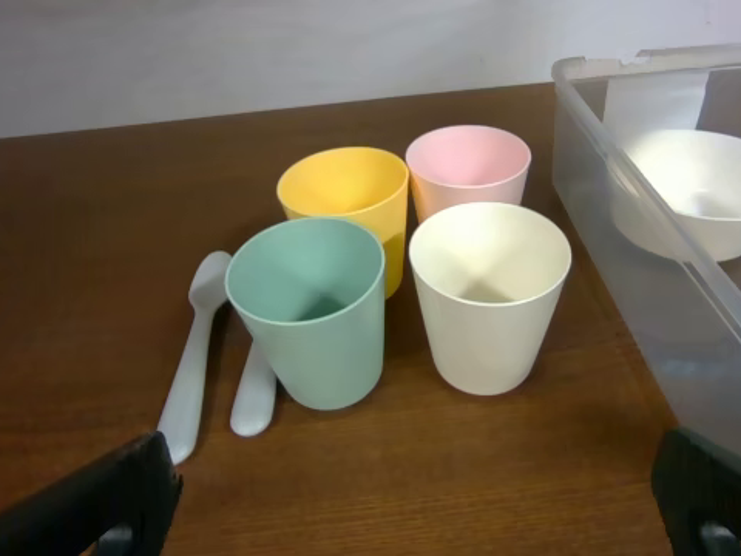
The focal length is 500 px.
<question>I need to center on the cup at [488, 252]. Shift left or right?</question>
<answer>Right</answer>
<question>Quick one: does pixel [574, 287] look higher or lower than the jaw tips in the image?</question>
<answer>Higher</answer>
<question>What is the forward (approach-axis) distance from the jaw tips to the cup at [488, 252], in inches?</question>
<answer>Roughly 7.3 in</answer>
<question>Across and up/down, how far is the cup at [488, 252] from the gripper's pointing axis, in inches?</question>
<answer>1.5 in right and 1.4 in down</answer>
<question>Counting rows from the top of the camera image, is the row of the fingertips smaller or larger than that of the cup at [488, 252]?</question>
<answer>Larger</answer>
